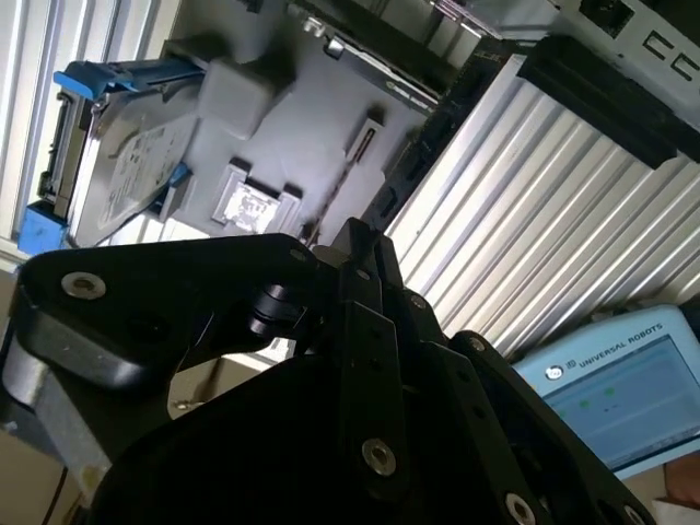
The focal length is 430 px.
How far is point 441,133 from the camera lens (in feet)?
0.468

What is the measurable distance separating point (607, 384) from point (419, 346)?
42.5 centimetres

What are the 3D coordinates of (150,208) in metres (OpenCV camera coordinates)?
(-0.153, -0.041, 0.331)

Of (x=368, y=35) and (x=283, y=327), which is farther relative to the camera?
(x=368, y=35)

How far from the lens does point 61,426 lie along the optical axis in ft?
0.213

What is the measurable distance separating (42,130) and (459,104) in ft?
1.162

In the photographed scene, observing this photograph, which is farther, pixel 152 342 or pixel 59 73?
pixel 59 73

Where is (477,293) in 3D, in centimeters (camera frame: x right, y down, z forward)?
(12.3, 3.1, 41.6)

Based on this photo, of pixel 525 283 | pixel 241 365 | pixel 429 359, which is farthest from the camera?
pixel 241 365

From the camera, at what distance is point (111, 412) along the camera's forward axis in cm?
6.4

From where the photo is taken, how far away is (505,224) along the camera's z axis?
38.1 centimetres

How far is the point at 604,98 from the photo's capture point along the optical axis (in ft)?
0.634

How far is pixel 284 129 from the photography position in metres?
0.336

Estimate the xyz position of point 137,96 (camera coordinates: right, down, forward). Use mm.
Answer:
(-106, -82, 214)

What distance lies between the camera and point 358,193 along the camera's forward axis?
0.361 m

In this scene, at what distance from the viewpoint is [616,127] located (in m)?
0.205

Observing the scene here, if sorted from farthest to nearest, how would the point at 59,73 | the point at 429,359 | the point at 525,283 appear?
the point at 525,283, the point at 59,73, the point at 429,359

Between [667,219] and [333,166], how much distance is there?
0.299 metres

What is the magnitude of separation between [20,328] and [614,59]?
20.7cm

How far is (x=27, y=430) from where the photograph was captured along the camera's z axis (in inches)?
2.95

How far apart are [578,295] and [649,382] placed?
121 mm

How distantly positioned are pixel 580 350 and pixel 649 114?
0.911ft

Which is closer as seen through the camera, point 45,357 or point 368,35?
point 45,357
